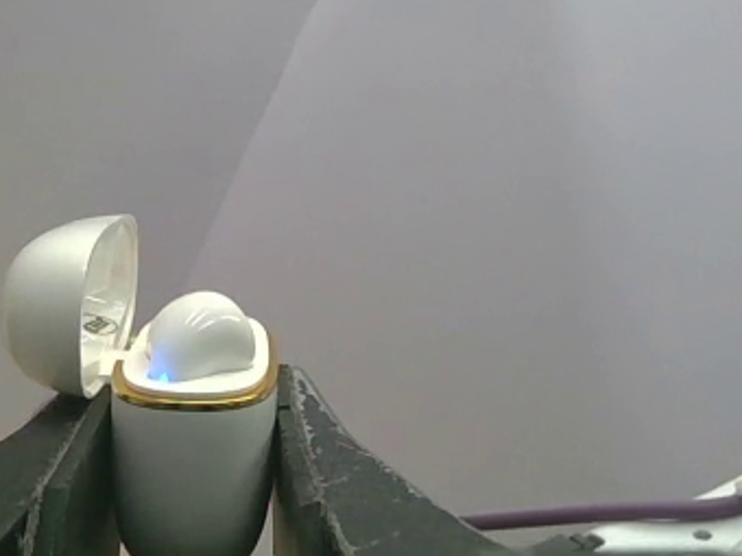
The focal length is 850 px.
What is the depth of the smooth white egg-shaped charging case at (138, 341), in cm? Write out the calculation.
Actual size ≈ 5.1 cm
Opposite edges: (70, 226), (257, 541)
Size in the image = √((257 - 70)² + (541 - 226)²) = 366 px
Depth = focal length · actual size / size in the image = 850 · 5.1 / 366 = 11.8 cm
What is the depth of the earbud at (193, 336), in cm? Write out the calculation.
Actual size ≈ 1.4 cm
Opposite edges: (149, 336), (254, 336)
Size in the image = 254 - 149 = 105 px
Depth = focal length · actual size / size in the image = 850 · 1.4 / 105 = 11.3 cm
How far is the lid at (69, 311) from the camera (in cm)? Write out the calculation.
Actual size ≈ 2.4 cm
Opposite edges: (69, 223), (69, 393)
Size in the image = 393 - 223 = 170 px
Depth = focal length · actual size / size in the image = 850 · 2.4 / 170 = 12.0 cm
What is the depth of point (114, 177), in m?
0.939
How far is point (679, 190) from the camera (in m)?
0.787
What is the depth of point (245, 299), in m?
1.032
